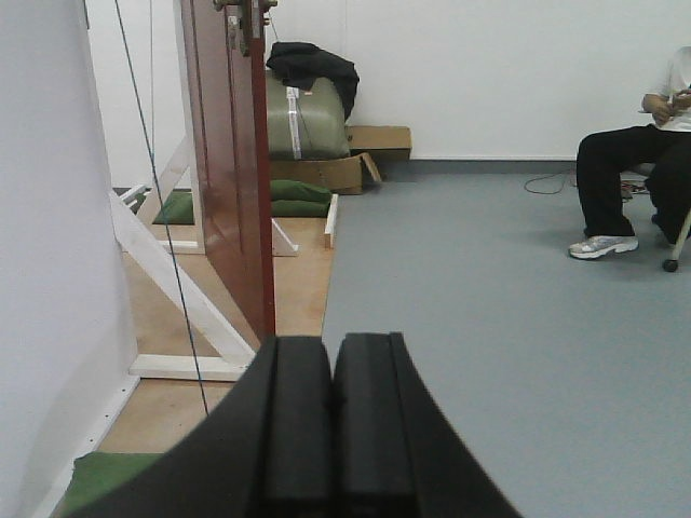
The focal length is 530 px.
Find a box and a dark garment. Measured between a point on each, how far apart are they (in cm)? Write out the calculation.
Box: pixel (387, 142), depth ≈ 354.6 cm
Dark garment: pixel (296, 64), depth ≈ 339.1 cm
Offset across the image ≈ 75.5 cm
Depth offset = 354.6 − 339.1 = 15.5 cm
Straight-line distance = √(offset across the image² + depth offset²) = √(75.5² + 15.5²) = 77.1 cm
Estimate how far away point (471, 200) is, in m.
3.299
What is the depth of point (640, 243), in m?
2.633
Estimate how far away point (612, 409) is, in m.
1.490
